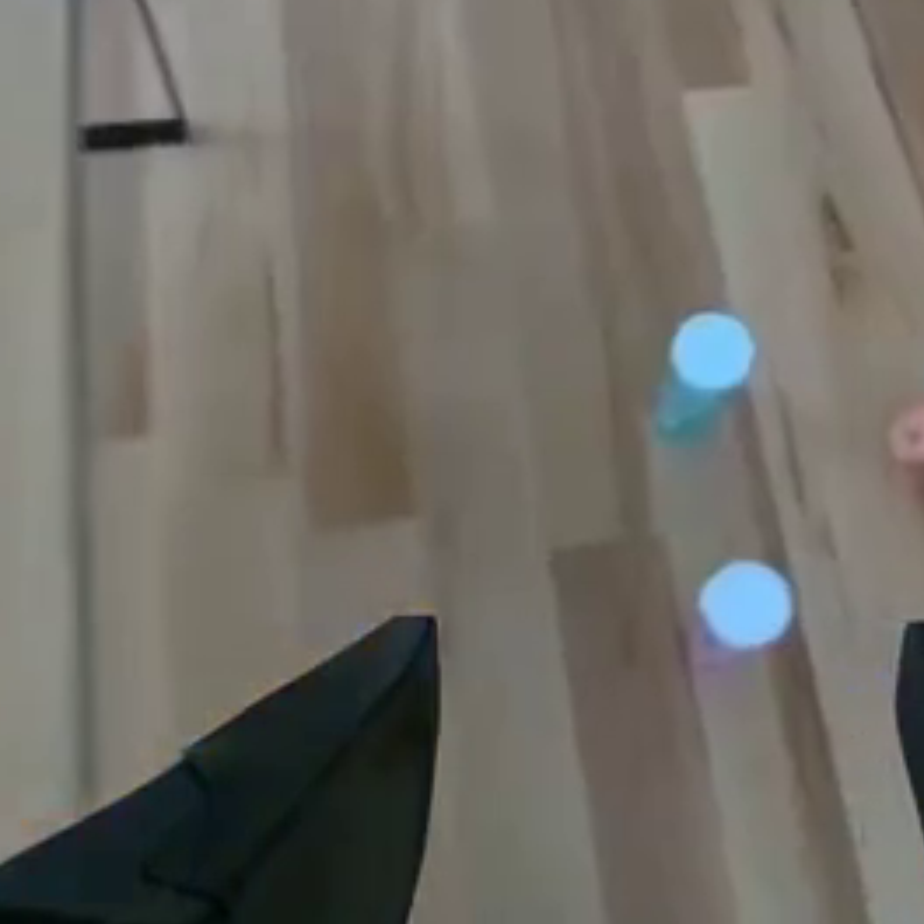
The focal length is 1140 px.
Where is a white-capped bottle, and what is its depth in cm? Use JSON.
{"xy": [740, 607], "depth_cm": 34.6}
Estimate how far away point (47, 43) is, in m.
0.29
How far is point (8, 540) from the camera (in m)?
0.24
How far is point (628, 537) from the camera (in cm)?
41.5
